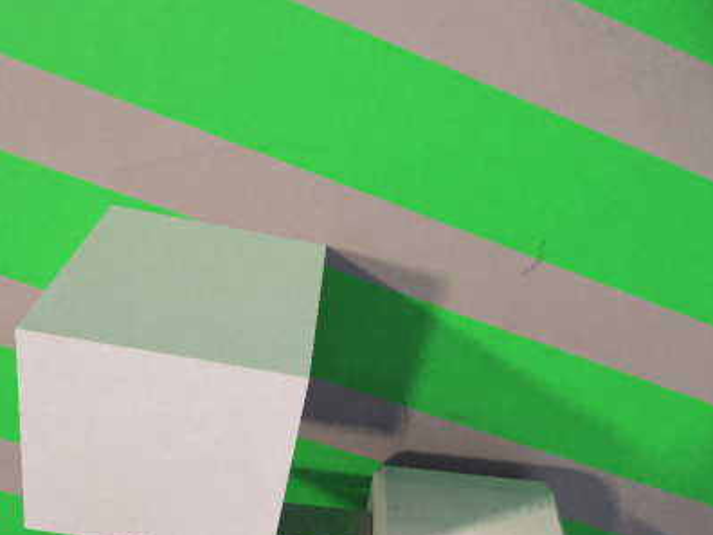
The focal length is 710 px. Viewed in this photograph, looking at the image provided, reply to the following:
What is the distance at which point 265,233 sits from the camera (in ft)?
0.32

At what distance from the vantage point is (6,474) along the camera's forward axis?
0.397 feet

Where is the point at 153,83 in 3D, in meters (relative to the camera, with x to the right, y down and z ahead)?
(-0.025, -0.023, 0.087)

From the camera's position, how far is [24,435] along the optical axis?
77mm

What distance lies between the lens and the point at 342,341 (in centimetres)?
10.6

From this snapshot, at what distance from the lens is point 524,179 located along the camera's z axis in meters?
0.09

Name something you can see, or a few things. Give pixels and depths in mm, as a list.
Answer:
- cube (168,384): 73 mm

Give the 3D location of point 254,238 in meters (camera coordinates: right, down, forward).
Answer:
(-0.014, -0.004, 0.095)

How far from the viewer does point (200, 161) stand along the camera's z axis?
0.303 feet

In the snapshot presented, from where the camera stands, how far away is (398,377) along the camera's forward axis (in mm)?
109

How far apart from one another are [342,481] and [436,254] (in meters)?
0.05

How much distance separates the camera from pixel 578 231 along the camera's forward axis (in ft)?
0.32

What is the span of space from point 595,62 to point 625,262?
29mm
